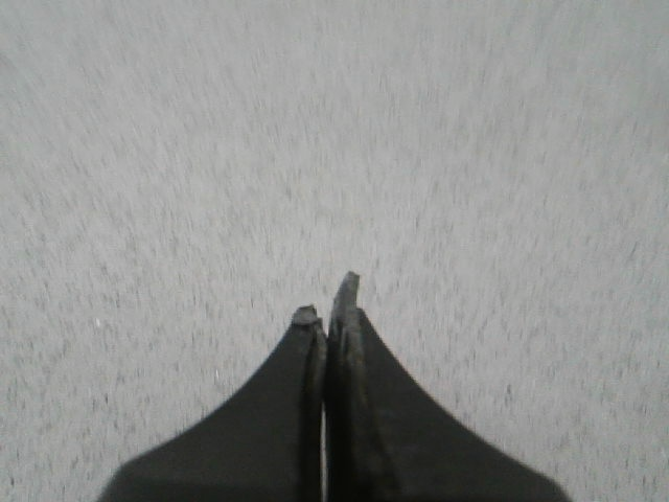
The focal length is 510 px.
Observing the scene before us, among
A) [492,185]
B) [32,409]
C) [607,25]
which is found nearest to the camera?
[32,409]

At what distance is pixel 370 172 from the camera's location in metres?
0.397

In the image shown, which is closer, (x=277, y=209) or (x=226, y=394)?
(x=226, y=394)

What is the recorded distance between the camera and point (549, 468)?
0.941 ft

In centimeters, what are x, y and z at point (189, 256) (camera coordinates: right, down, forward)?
(-10.1, 2.0, 35.7)

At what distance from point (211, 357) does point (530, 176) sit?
26.6 centimetres

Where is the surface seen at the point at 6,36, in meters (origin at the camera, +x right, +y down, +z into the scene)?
(-0.304, -0.177, 0.478)

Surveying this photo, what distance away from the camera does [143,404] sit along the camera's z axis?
12.01 inches

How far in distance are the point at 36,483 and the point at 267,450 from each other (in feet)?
0.957

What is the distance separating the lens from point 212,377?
31.3 centimetres

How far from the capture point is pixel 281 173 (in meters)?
0.396

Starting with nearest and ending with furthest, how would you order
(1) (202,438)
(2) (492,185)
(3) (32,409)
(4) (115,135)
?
(1) (202,438) < (3) (32,409) < (2) (492,185) < (4) (115,135)

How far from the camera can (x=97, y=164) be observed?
400 mm

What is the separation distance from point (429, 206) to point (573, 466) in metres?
0.186

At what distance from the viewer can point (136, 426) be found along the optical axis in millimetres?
299

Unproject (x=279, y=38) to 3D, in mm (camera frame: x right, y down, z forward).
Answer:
(-52, -175, 477)

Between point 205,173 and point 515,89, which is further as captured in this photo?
point 515,89

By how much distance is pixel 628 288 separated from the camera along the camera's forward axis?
34.4cm

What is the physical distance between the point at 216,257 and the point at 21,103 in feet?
0.769

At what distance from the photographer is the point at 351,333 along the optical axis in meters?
0.103

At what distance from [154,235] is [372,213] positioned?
15.7cm

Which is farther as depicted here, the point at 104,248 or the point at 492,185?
the point at 492,185

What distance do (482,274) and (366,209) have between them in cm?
9.4
